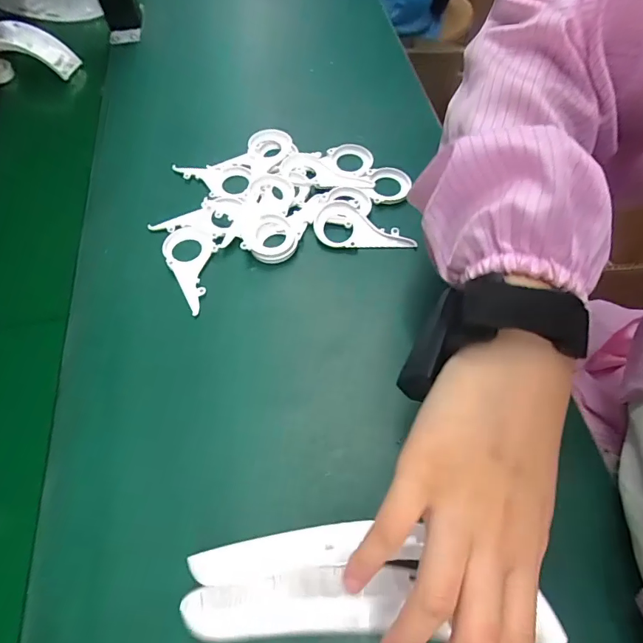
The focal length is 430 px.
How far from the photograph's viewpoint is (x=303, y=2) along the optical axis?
85.5 cm

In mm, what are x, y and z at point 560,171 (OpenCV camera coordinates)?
(106, -67, 191)

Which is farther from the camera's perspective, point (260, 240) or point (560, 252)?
point (260, 240)

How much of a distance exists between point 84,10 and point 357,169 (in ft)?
1.922

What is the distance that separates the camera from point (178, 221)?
0.424 metres

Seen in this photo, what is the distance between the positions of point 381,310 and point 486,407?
184mm

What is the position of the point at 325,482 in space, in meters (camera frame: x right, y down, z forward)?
(0.003, 0.112, 0.301)

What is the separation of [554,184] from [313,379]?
213 mm

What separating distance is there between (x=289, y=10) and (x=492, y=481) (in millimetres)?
1012

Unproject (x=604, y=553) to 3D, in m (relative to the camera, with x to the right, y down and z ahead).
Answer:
(0.182, 0.150, 0.277)

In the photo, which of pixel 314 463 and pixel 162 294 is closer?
pixel 314 463

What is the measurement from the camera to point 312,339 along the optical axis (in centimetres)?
35.6

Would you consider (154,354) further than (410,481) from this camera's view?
Yes

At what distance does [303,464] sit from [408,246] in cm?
21.6

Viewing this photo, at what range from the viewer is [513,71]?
24.2 centimetres

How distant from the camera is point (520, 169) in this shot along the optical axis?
0.652ft

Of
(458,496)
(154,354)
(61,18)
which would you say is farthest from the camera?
(61,18)

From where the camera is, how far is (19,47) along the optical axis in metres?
0.563

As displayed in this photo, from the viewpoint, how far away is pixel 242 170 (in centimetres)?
46.1

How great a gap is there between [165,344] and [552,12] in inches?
13.41

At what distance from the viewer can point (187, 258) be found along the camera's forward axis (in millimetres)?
407

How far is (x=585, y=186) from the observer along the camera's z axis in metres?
0.199

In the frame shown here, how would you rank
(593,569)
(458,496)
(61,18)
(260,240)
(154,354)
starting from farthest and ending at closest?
(61,18) > (260,240) > (154,354) > (593,569) > (458,496)
